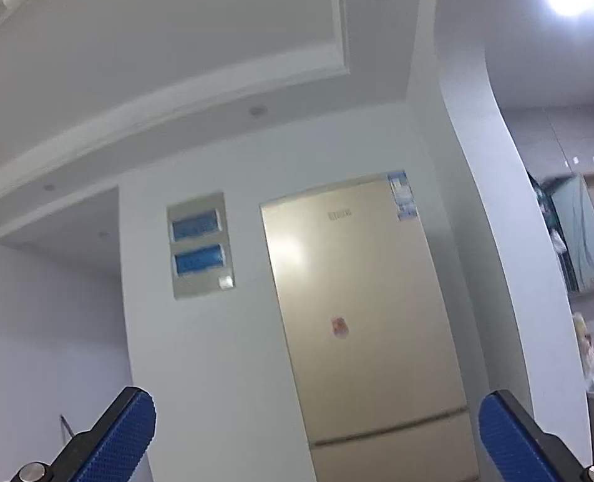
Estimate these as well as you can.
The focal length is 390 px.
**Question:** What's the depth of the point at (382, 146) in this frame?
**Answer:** approx. 1.92 meters

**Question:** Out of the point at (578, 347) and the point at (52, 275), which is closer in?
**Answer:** the point at (578, 347)

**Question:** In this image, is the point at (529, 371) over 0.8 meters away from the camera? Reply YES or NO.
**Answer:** YES

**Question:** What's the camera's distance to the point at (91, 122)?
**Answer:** approx. 1.87 meters

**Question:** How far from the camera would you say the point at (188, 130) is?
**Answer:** approx. 1.92 meters

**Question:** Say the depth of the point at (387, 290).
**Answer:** approx. 1.18 meters

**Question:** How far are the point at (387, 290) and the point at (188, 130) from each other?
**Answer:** approx. 1.36 meters

